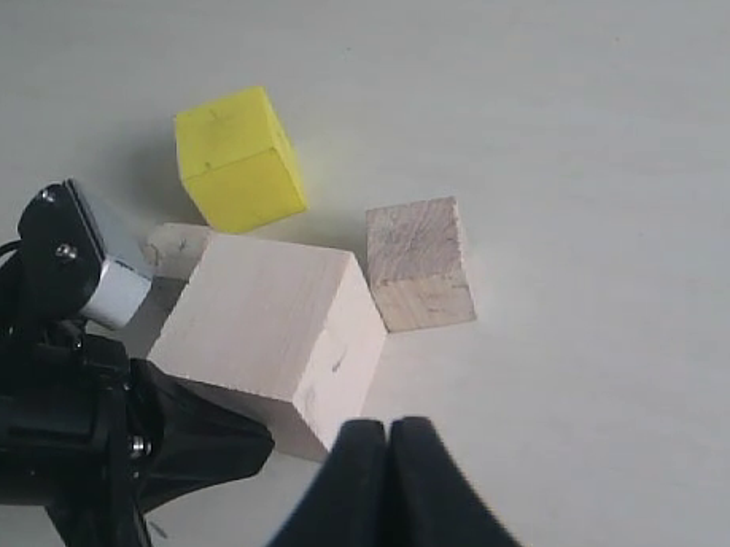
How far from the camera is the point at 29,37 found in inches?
28.16

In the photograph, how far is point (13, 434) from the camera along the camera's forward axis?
0.29 metres

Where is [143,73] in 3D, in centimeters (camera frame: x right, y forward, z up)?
(-18.0, 64.1, 16.3)

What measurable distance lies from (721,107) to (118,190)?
407 millimetres

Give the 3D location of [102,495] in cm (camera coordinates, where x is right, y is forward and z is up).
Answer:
(-9.9, 30.0, -8.3)

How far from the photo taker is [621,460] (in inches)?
14.53

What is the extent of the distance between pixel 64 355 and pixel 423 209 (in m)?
0.20

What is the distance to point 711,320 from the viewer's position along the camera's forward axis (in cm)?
39.7

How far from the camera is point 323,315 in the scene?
36.5 cm

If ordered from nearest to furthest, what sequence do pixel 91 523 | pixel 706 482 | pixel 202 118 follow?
1. pixel 91 523
2. pixel 706 482
3. pixel 202 118

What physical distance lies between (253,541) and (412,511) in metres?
0.33

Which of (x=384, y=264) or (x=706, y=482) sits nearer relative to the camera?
(x=706, y=482)

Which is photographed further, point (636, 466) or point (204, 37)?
point (204, 37)

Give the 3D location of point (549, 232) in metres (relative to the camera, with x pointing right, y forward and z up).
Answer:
(0.107, 0.452, 0.024)

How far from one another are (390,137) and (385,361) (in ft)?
0.56

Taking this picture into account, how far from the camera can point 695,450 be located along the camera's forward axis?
1.191ft

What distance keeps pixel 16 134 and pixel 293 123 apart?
24.0 cm

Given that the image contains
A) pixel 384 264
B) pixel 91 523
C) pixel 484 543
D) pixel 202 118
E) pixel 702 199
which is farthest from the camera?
pixel 202 118

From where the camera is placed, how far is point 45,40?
2.314 feet

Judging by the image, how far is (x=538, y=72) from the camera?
20.80 inches

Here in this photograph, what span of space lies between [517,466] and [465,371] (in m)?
0.06

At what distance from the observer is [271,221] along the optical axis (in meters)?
0.51
